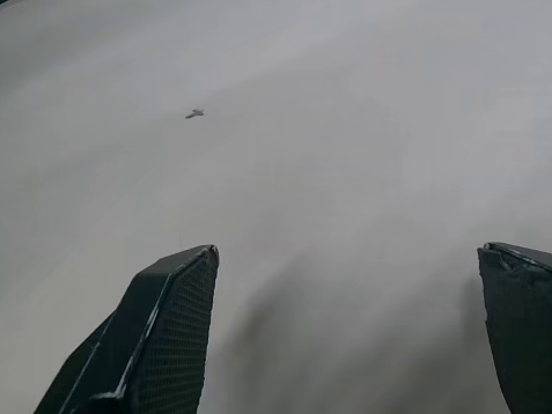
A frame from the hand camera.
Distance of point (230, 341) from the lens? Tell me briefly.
The distance between the lens and point (230, 341) is 12.3 cm.
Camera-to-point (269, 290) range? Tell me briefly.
The distance from the camera to point (269, 290) is 13.2 cm.
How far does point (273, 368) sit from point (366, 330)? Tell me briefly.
The distance separating point (366, 330) and point (273, 368) is roughly 2.6 cm.
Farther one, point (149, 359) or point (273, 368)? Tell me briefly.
Between point (149, 359) and point (273, 368), the object deeper in the scene is point (273, 368).
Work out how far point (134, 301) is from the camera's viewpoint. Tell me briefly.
Looking through the camera, point (134, 301) is about 7.1 cm away.
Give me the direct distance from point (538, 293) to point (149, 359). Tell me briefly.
The actual distance between point (538, 293) and point (149, 359) is close to 6.2 cm.
